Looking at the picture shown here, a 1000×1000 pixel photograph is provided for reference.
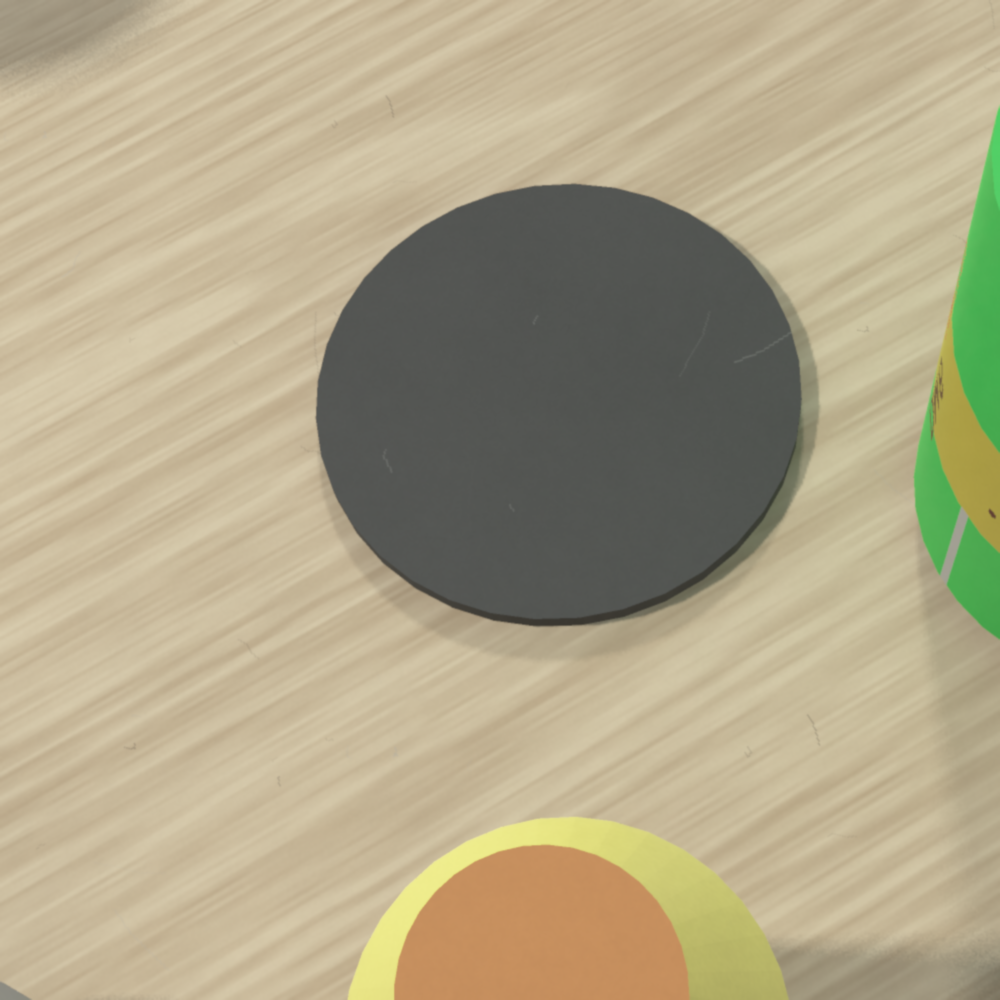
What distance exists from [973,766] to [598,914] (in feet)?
0.46

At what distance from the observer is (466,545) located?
33.2 centimetres

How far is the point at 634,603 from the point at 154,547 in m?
0.09

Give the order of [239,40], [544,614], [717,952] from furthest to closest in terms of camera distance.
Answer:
[239,40] → [544,614] → [717,952]

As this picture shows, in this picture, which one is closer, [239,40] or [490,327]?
[490,327]

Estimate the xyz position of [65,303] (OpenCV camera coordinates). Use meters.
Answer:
(-0.085, -0.039, 0.366)

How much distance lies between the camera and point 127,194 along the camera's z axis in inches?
14.78

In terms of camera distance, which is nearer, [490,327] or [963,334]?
[963,334]

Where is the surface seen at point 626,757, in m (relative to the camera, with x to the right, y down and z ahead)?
(0.022, 0.044, 0.318)

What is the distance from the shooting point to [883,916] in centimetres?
30.3

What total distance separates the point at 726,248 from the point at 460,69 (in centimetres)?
7.0

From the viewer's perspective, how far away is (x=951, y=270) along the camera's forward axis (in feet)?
1.15

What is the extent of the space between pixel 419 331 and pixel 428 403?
0.61 inches

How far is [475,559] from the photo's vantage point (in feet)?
1.09

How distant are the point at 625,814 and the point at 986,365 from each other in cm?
10.3

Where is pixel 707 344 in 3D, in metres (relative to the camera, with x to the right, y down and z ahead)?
(0.038, -0.029, 0.344)

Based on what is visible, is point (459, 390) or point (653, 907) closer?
point (653, 907)

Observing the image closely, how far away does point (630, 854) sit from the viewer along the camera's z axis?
22.1 centimetres

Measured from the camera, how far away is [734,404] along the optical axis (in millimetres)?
338

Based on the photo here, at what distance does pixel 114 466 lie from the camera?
35.1cm

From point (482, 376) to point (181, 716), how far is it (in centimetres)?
8.3

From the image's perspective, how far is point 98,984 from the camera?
1.023 feet

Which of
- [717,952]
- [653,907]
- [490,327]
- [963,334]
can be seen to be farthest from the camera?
[490,327]
